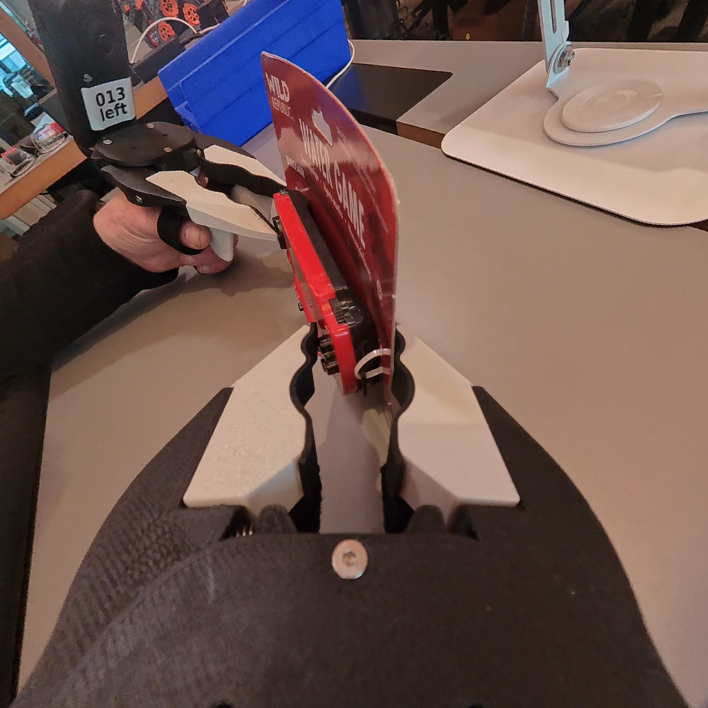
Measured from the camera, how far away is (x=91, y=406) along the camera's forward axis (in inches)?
12.01

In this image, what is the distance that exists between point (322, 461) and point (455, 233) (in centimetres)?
20.1

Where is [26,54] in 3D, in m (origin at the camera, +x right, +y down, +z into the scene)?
(-3.404, -3.116, 3.090)

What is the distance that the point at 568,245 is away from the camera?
0.20 meters

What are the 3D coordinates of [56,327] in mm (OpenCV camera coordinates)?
(-328, -30, 328)

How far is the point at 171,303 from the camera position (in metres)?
0.34

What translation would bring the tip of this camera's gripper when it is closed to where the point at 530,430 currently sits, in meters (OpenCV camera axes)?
(0.092, 0.055, 0.004)

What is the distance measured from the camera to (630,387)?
0.15 metres

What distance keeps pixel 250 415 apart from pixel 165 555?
0.04 metres

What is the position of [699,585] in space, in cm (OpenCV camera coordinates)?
(13.0, 8.7, 11.2)

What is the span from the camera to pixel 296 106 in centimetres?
13.9

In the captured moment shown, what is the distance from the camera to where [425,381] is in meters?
0.10

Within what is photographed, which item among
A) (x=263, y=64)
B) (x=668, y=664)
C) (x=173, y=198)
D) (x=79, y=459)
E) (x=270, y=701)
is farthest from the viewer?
(x=79, y=459)

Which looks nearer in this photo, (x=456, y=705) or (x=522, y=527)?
(x=456, y=705)

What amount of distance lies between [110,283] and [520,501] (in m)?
0.41

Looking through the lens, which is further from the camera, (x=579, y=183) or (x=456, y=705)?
(x=579, y=183)

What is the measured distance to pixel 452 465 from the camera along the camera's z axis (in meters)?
0.07

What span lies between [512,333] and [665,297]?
0.08m

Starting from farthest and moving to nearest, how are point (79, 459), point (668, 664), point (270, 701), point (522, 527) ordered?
point (79, 459) → point (668, 664) → point (522, 527) → point (270, 701)

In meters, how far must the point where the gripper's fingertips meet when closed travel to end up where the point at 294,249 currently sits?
0.05

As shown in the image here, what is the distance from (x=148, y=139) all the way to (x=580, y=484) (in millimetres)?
368

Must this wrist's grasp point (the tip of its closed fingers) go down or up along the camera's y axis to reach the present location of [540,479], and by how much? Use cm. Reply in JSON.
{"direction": "down", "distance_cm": 4.3}

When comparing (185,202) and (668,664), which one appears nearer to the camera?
(668,664)

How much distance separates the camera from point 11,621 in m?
0.21

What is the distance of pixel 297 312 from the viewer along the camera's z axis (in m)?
0.26

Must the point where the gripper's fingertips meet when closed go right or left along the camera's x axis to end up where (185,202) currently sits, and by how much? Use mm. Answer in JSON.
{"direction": "left", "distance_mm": 119}

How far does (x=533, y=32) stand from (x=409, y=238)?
217.4 centimetres
